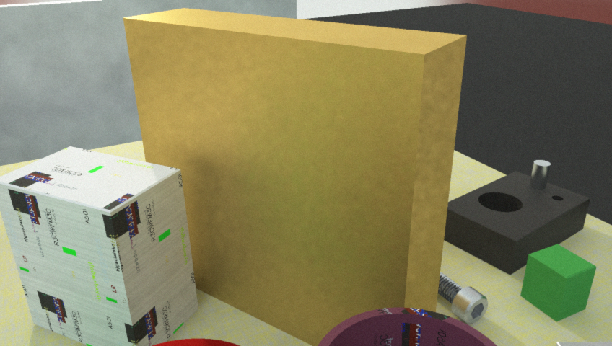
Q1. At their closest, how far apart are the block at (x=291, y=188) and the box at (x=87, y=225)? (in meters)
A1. approximately 0.014m

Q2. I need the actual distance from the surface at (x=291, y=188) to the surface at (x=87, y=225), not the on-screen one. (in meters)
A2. approximately 0.098m

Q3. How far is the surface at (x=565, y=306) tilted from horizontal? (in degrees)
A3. approximately 90°

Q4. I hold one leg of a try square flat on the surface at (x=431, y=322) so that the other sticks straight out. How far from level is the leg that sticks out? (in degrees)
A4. approximately 1°

